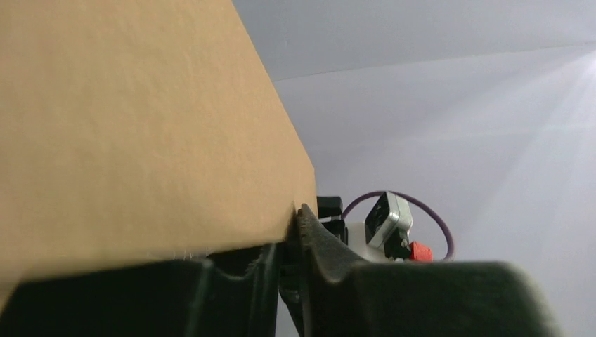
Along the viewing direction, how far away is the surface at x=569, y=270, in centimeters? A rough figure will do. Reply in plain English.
The surface at x=569, y=270 has a depth from the camera of 70 cm.
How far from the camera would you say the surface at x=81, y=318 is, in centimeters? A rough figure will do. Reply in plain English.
The distance between the lens and the surface at x=81, y=318 is 3 cm.
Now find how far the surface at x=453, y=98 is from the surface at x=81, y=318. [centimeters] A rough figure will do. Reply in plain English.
The 3D distance between the surface at x=81, y=318 and the surface at x=453, y=98 comes to 98 cm.
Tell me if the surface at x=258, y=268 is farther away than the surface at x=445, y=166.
No.
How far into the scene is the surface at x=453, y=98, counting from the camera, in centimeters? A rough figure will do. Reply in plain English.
Relative to the camera, the surface at x=453, y=98 sits at a depth of 86 cm.
